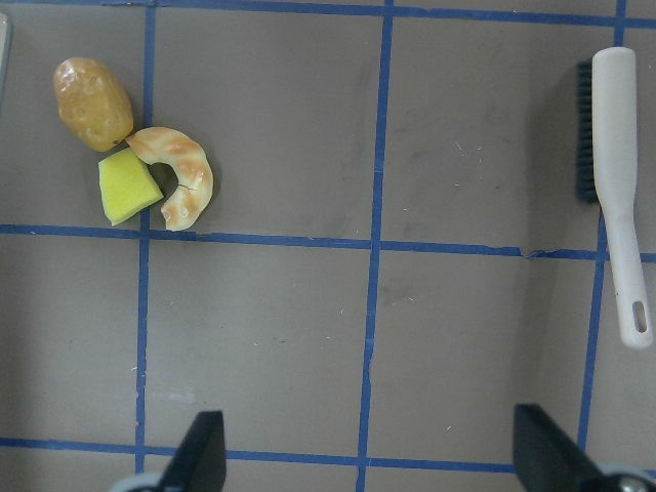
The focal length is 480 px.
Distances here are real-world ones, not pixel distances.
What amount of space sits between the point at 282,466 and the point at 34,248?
35.7 cm

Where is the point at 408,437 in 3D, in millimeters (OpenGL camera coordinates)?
(86, -206, -517)

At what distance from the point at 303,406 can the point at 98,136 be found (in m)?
0.344

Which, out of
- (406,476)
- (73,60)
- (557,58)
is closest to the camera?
(73,60)

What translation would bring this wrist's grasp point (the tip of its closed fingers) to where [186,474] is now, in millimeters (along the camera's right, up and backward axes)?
(-46, 5, 49)

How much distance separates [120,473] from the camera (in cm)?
52.6

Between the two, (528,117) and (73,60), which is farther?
(528,117)

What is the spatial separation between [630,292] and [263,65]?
409 millimetres

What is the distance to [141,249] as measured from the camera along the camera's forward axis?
1.659ft

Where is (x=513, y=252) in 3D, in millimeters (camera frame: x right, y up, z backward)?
(192, -5, -498)

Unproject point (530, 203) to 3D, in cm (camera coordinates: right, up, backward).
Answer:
(20.9, 4.6, -49.3)

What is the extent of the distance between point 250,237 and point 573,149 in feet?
1.135

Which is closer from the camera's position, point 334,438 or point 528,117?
point 528,117

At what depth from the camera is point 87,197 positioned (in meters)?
0.503

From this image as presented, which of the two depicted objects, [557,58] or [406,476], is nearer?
[557,58]

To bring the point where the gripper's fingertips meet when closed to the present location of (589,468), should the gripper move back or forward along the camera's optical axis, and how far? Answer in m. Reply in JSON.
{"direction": "back", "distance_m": 0.050}

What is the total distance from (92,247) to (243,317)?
177 mm

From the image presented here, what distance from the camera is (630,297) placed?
1.378 feet

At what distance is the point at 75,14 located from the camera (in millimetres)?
486

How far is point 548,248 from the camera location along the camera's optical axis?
0.497 metres

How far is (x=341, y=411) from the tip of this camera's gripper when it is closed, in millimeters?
375

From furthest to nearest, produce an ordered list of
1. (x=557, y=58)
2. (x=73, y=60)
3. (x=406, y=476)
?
(x=406, y=476)
(x=557, y=58)
(x=73, y=60)

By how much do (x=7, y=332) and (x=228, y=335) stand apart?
24.1cm

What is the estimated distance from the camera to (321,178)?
0.495m

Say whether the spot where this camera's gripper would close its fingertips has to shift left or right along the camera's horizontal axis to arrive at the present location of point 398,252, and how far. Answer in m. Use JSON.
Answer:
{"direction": "right", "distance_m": 0.060}

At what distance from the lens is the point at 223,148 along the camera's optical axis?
495mm

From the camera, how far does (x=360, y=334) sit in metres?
0.508
